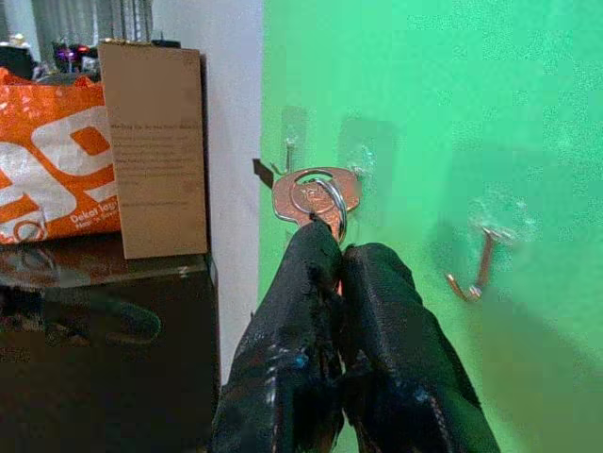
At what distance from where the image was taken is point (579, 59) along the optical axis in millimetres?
98

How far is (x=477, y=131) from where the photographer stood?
131 millimetres

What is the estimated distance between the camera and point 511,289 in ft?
0.403

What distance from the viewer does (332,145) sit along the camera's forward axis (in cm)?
23.1

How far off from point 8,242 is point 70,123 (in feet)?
0.897

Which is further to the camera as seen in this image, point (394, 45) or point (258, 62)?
point (258, 62)

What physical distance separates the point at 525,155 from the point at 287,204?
0.244ft

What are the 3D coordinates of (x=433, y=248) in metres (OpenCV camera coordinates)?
(0.054, 0.011, 0.155)

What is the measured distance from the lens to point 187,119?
27.22 inches

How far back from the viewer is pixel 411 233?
0.550 ft

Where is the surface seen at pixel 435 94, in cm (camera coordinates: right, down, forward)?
(5.3, -5.0, 14.8)

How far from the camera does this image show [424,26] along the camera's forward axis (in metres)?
0.150

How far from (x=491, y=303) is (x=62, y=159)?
2.724ft

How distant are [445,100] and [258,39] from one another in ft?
0.886

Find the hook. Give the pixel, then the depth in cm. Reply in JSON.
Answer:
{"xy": [485, 257], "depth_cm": 13.1}

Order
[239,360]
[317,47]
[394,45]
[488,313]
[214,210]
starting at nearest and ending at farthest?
[239,360] < [488,313] < [394,45] < [317,47] < [214,210]

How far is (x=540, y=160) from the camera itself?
0.364ft

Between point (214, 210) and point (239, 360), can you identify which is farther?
point (214, 210)
